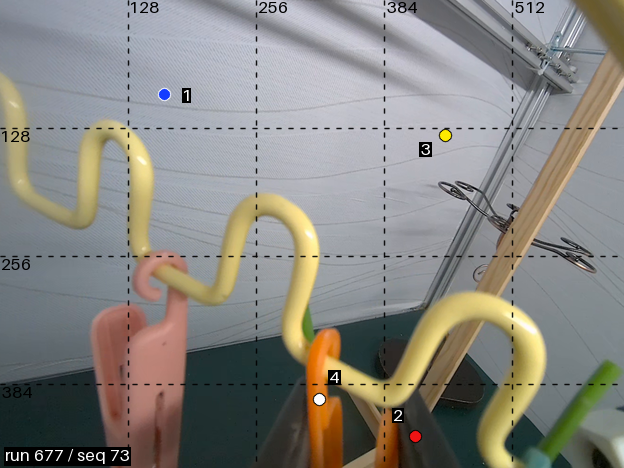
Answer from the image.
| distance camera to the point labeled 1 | 35cm |
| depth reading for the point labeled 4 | 8cm |
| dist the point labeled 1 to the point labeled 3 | 44cm |
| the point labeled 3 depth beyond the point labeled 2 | 48cm |
